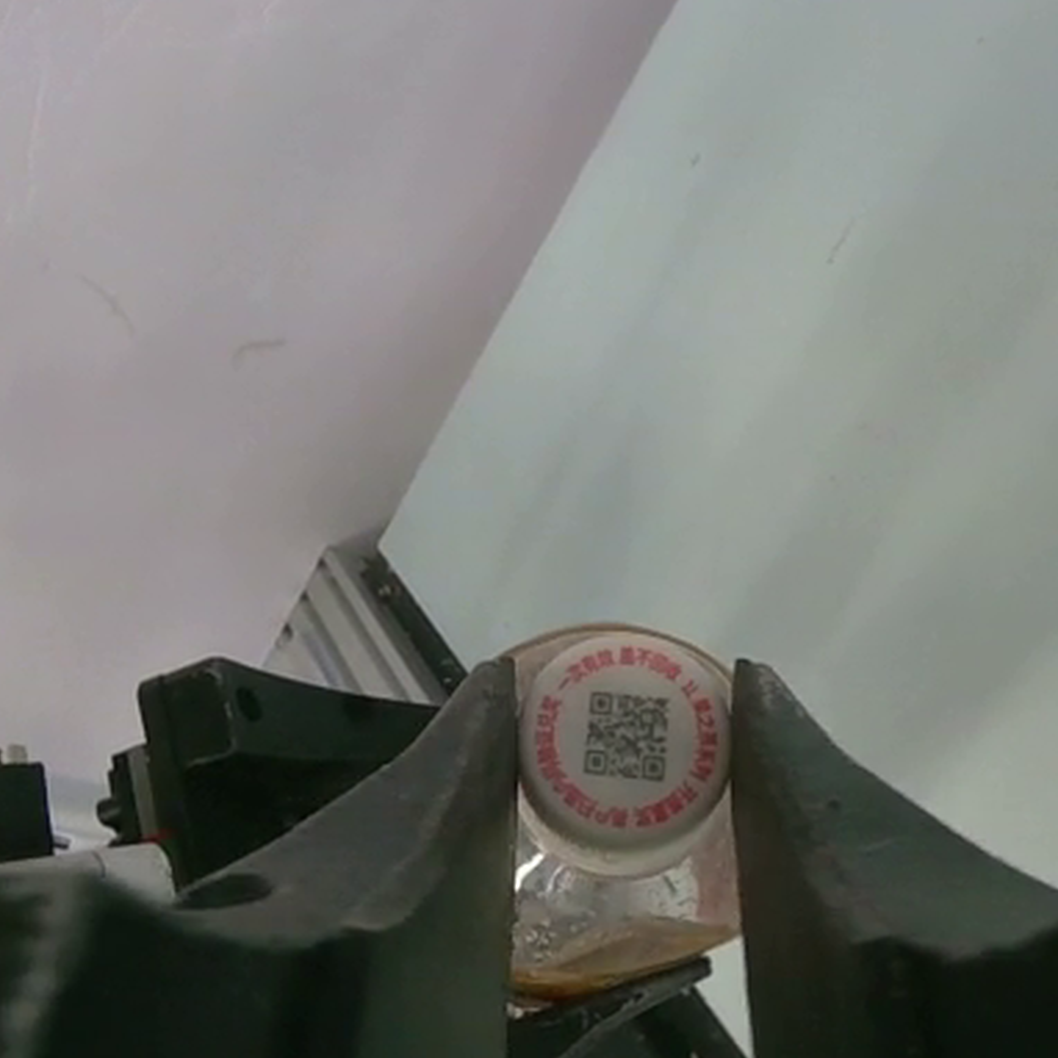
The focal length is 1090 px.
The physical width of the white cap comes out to 2.0 centimetres.
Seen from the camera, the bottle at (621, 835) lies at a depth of 12.0 centimetres.
